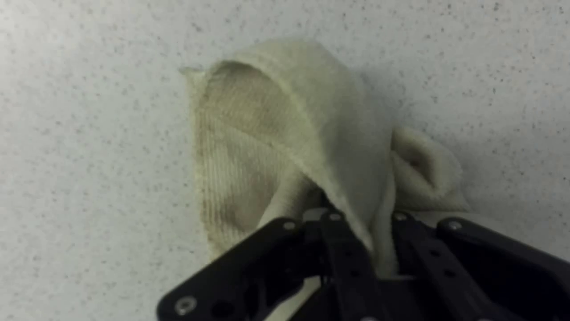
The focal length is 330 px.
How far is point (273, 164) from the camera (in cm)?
15.7
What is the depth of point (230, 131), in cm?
15.9
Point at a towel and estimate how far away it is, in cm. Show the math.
Location: (258, 153)
Opposite edges: (195, 173), (443, 146)
Span in the image = sqrt((443 - 195)^2 + (173 - 146)^2) = 249 px
True span: about 12.2 cm
Distance = focal length * true span / span in the image = 330 * 12.2 / 249 = 16.2 cm
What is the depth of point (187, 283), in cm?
9.2
